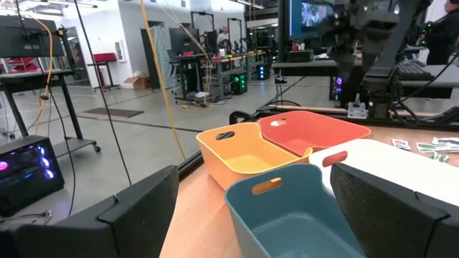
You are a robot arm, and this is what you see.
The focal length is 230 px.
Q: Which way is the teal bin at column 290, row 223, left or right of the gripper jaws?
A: Right
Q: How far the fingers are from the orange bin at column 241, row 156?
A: 17.1 in
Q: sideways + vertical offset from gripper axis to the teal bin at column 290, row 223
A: 3.0 in to the right, then 7.3 in down
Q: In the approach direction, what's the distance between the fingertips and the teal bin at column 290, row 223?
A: 6.9 in
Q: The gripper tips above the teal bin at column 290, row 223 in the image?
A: Yes
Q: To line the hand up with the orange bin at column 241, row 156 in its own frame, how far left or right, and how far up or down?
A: 0.4 in to the right, then 7.3 in down
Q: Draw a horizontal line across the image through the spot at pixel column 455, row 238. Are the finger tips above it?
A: Yes
